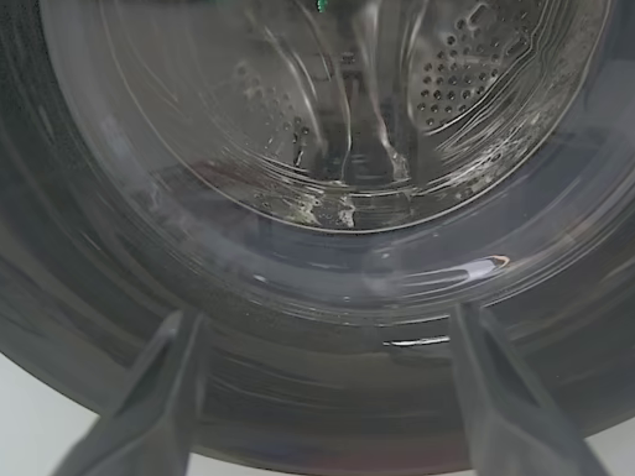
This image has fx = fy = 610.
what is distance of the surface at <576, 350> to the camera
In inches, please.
12.4 inches from the camera.
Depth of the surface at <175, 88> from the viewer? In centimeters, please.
Maybe 32.2 centimeters.
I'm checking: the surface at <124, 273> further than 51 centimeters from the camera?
Nope.
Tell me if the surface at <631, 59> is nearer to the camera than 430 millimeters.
Yep.
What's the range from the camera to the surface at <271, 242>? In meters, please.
The camera is 0.359 meters from the surface at <271, 242>.
